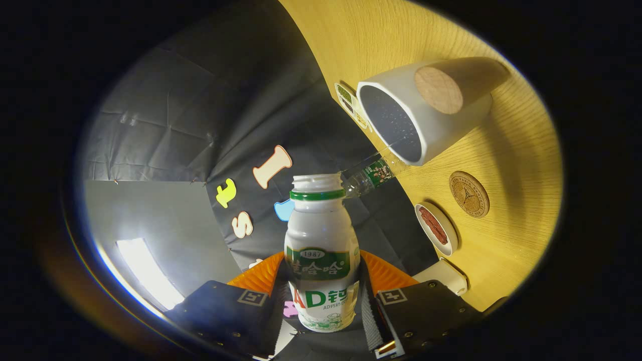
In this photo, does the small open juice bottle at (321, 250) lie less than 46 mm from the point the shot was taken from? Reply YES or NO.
NO
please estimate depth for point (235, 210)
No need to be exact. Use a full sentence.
Measured from the camera, point (235, 210) is 1066 mm away.
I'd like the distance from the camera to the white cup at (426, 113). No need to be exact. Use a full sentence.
Relative to the camera, the white cup at (426, 113) sits at a depth of 80 mm.
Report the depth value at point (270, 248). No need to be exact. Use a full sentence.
From the viewpoint of this photo, point (270, 248) is 962 mm away.
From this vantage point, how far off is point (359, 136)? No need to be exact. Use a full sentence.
The picture puts point (359, 136) at a depth of 809 mm.
